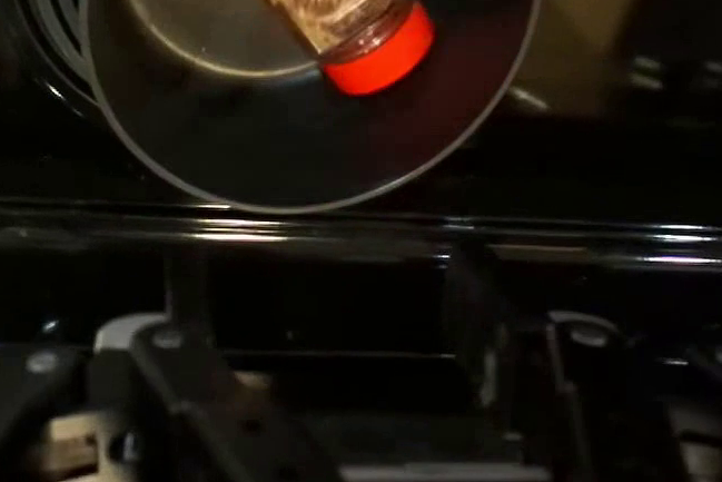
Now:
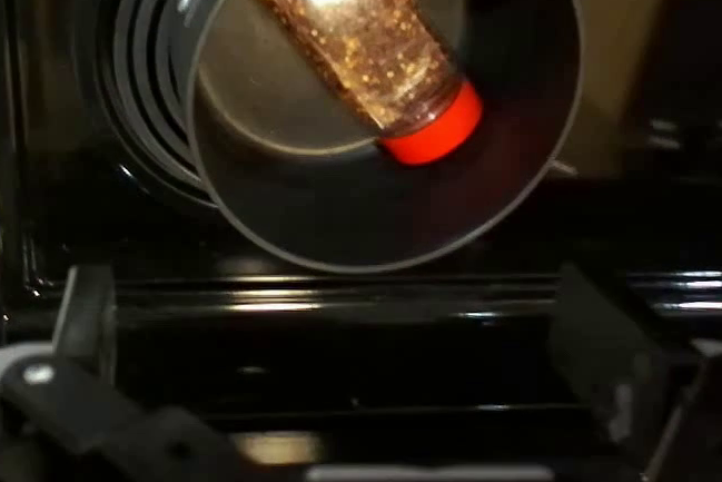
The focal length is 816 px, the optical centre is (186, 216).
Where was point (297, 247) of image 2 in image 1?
[209, 182]
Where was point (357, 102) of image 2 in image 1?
[294, 22]
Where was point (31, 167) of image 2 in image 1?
out of view
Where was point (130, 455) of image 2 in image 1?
on the gripper
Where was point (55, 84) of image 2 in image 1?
out of view
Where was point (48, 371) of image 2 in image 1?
on the gripper
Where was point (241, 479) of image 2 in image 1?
on the gripper
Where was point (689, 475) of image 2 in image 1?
on the gripper
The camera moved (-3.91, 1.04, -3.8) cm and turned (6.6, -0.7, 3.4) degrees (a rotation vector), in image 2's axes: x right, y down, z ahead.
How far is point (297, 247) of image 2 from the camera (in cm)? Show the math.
Match in image 1: (209, 182)
Lens distortion: small
With the camera's turn undone = (209, 182) rotated by (-6.6, 0.7, -3.4) degrees = (220, 274)
Parallax in x = 220 - 297 = -77 px
Pixels from centre = 220 - 186 = 34 px
Depth = (focal length × move right - pixels from centre × move ahead) / parallax = (816 × (-3.91) - 34 × (-3.8)) / (-77) = (-3190.56 - (-129.2)) / (-77) = -3061.36 / (-77) = 39.8 cm
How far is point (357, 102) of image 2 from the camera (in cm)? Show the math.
Match in image 1: (294, 22)
Lens distortion: small
With the camera's turn undone = (294, 22) rotated by (-6.6, 0.7, -3.4) degrees = (293, 113)
Parallax in x = 293 - 357 = -64 px
Pixels from centre = 293 - 186 = 107 px
Depth = (focal length × move right - pixels from centre × move ahead) / parallax = (816 × (-3.91) - 107 × (-3.8)) / (-64) = (-3190.56 - (-406.6)) / (-64) = -2783.96 / (-64) = 43.5 cm
